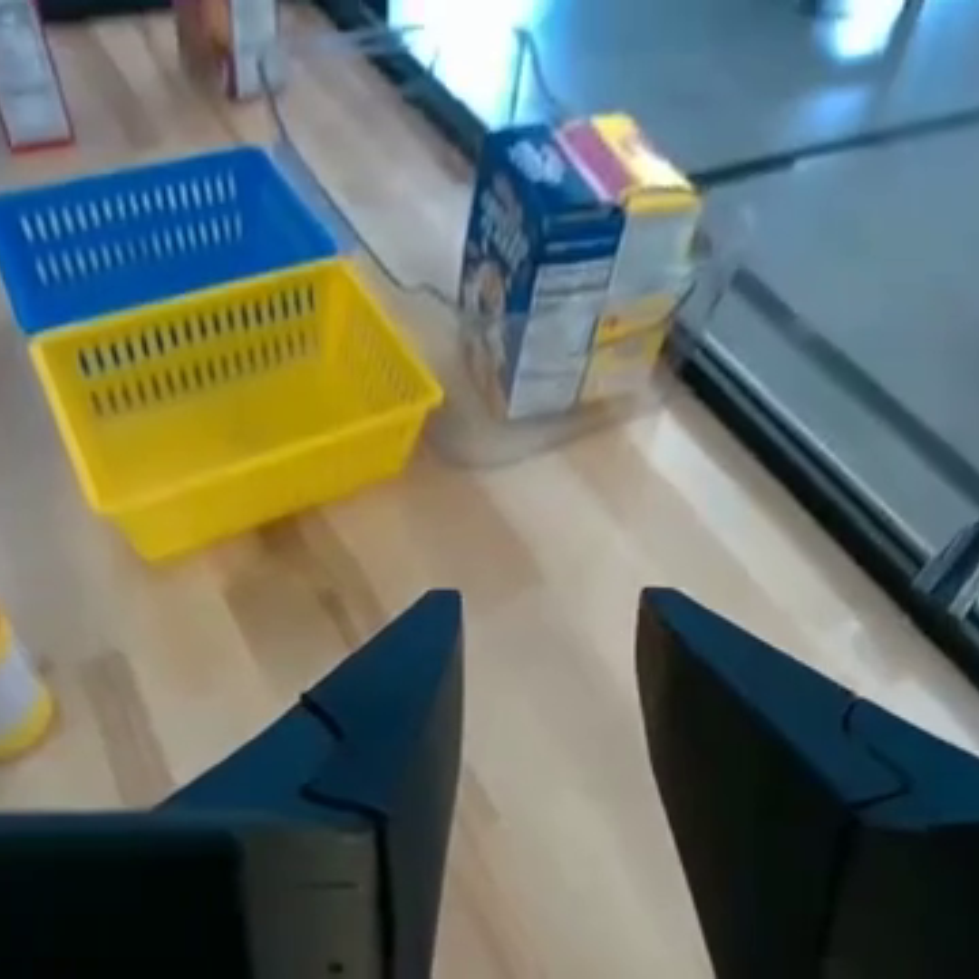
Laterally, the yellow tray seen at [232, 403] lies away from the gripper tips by 137 millimeters to the left.
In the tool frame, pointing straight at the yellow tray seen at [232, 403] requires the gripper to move down.
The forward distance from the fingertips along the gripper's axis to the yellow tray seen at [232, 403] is 336 millimeters.
